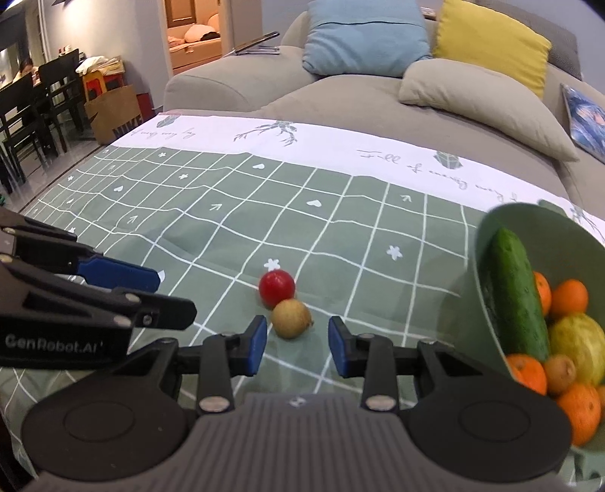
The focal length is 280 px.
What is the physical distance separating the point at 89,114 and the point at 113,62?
1.586 feet

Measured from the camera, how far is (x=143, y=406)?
50 mm

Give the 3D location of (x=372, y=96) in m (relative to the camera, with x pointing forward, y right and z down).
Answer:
(0.569, 0.171, -0.367)

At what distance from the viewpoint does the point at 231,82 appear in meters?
0.594

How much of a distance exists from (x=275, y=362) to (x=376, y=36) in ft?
3.218

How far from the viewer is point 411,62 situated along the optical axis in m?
0.695

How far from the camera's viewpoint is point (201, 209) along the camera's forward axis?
0.947ft

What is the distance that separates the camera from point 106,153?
458 mm

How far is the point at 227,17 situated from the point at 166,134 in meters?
2.553

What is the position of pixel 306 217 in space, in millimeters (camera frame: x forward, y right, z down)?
(281, 8, -37)

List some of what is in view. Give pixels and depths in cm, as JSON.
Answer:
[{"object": "cucumber", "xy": [511, 295], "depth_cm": 15.1}, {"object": "green bowl", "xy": [485, 241], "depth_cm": 16.9}, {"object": "red round fruit", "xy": [277, 290], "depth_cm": 19.7}, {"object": "checked tablecloth", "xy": [212, 242], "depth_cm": 26.0}]

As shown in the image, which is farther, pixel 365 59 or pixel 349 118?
pixel 365 59

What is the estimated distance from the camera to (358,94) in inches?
22.94

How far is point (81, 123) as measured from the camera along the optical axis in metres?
2.071

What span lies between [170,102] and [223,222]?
617mm

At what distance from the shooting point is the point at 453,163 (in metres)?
0.372

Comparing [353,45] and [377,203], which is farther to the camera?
[353,45]

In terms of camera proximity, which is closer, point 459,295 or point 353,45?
point 459,295
